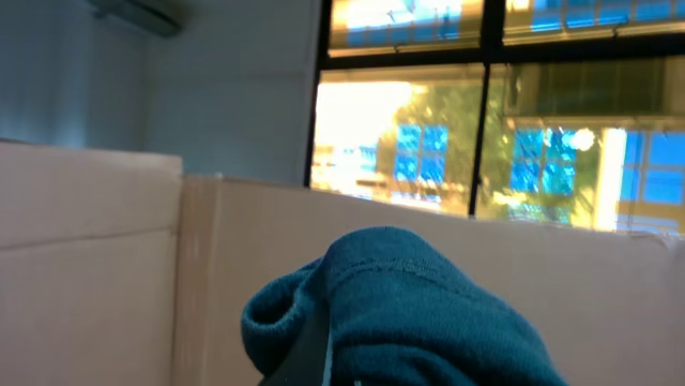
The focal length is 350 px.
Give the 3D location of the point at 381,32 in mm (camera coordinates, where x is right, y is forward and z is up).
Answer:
(269, 2470, 1147)

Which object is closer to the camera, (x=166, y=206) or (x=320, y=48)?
(x=166, y=206)

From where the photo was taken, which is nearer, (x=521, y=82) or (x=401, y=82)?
(x=521, y=82)

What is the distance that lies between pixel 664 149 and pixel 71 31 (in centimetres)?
440.9

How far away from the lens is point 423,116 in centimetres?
245.9

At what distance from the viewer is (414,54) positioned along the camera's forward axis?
2.40m

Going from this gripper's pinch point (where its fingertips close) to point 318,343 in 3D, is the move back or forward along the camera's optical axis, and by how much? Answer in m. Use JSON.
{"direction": "back", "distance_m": 0.027}

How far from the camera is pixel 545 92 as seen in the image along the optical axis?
2172 mm

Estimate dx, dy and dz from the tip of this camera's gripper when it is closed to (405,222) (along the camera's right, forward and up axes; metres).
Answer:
(0.093, 0.427, -0.009)

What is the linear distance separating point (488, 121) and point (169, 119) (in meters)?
2.74

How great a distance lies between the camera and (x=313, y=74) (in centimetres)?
264.9

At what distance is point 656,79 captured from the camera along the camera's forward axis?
1952 mm

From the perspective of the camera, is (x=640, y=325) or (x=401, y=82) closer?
(x=640, y=325)

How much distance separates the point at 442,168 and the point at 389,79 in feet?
2.47

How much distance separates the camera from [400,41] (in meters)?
2.42

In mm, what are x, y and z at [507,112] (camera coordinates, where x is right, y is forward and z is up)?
(1072, 2263, 534)

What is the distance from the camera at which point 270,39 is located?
2766 mm

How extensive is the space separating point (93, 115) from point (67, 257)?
331.1cm

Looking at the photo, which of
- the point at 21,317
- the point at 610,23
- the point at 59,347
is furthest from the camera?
the point at 610,23

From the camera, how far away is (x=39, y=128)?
9.411ft

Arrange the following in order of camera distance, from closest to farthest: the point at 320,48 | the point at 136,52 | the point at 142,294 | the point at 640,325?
1. the point at 640,325
2. the point at 142,294
3. the point at 320,48
4. the point at 136,52

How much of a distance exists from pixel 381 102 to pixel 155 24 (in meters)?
2.19

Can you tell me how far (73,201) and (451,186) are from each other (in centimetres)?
222.8

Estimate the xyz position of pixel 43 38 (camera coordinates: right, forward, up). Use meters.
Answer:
(-2.445, 2.805, 1.267)

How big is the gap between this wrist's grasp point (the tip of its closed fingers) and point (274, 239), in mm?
529

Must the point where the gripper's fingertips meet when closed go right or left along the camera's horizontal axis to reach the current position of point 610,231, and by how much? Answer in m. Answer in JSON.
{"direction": "right", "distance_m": 0.333}

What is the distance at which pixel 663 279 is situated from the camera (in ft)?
1.34
